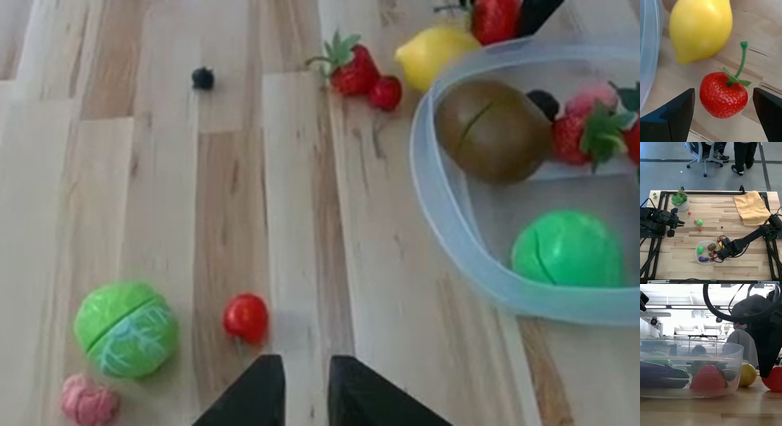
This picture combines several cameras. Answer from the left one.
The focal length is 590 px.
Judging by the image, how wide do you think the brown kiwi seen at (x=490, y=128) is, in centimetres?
6.2 cm
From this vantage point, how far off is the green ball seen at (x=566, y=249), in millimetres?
292 mm
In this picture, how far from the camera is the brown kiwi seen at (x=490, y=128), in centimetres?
33.1 cm
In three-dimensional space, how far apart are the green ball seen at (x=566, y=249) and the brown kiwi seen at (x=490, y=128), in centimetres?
8.4 cm
